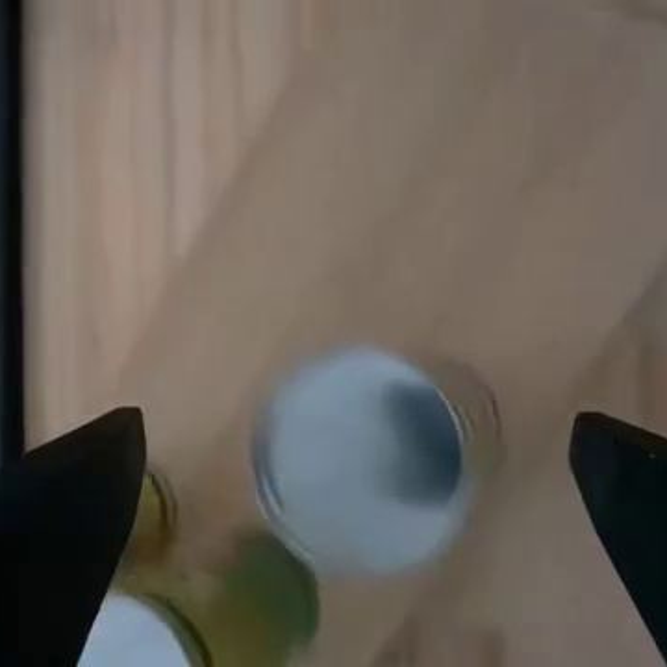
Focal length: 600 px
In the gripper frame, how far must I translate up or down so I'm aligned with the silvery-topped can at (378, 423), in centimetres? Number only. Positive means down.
2.9

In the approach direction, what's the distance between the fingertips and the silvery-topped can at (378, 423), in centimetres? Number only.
6.2

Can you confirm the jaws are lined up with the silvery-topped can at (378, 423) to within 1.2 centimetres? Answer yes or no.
no

